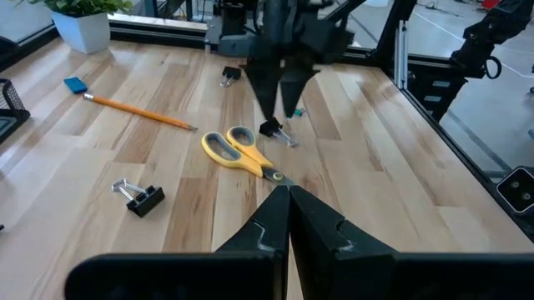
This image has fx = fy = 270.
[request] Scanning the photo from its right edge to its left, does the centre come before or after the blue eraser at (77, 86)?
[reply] Before
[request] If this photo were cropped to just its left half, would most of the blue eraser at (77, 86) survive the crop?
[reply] Yes
